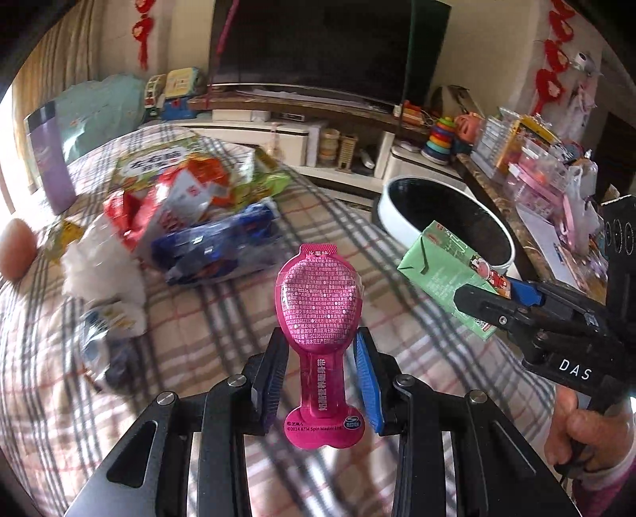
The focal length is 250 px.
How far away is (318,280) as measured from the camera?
0.337 ft

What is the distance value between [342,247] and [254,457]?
8.83 inches

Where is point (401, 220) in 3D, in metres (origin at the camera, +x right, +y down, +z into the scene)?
(0.094, -0.064, 0.277)

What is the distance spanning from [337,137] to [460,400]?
1267 mm

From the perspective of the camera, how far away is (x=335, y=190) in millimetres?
1256

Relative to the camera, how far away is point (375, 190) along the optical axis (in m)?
1.21

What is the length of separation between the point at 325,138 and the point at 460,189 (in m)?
0.73

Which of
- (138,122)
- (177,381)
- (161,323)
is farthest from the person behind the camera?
(138,122)

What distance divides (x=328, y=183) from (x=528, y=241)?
1012 millimetres

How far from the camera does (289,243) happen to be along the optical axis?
267 mm

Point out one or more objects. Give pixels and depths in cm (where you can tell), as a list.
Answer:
- plaid bed (206, 338): 18.3 cm
- purple bottle (49, 158)
- pink spoon-shaped snack pouch (320, 306): 10.0 cm
- cluttered shelf (536, 171)
- white crumpled bag (103, 270)
- white-rimmed black bin (445, 222)

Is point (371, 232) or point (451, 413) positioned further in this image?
point (371, 232)

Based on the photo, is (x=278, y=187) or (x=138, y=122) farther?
(x=138, y=122)

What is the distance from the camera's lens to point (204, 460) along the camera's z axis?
4.1 centimetres

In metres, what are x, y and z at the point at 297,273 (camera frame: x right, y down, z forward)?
(-0.010, 0.000, 0.103)

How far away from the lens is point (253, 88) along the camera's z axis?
1083 mm

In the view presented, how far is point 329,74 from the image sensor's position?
97.2cm

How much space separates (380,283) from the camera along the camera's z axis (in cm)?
24.8
